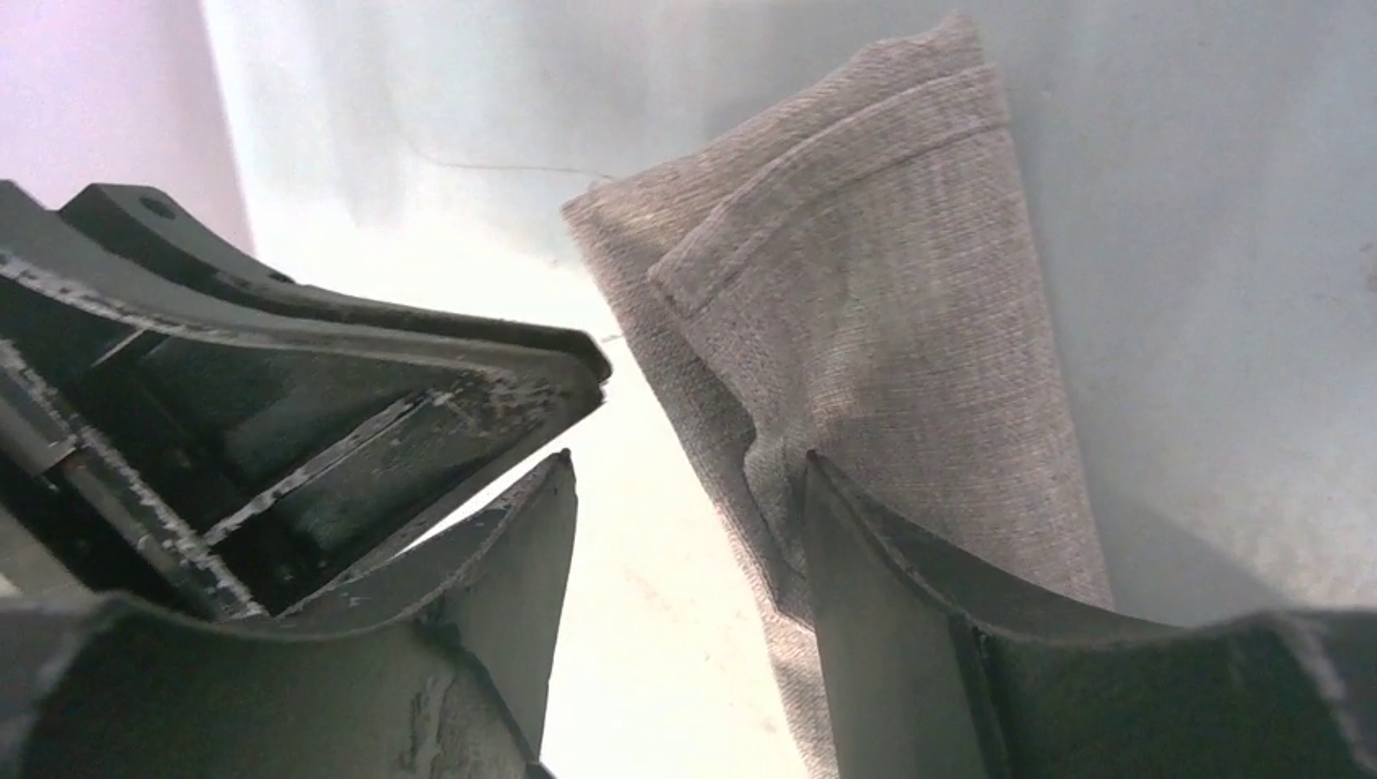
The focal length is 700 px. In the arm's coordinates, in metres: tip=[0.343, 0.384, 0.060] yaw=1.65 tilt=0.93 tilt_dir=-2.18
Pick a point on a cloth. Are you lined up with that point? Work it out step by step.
Cloth: pixel (815, 258)
Where the gripper would land if lowered vertically: (712, 458)
Gap right in the image ≈ 0.016 m
Gap up in the image ≈ 0.045 m
Image right, in the arm's axes = (cos(yaw), sin(yaw)) = (cos(1.65), sin(1.65)) = (-0.079, 0.997)
Image up, in the arm's axes = (-sin(yaw), cos(yaw)) = (-0.997, -0.079)
Move = gap right · image right + gap up · image up = 0.016 · (-0.079, 0.997) + 0.045 · (-0.997, -0.079) = (-0.046, 0.012) m
Target = tip + move = (0.343, 0.384) + (-0.046, 0.012) = (0.297, 0.396) m
Length of the move = √((-0.046)² + 0.012²) = 0.048 m
Lined up (within 0.02 m)? 0.048 ≥ 0.02, so no
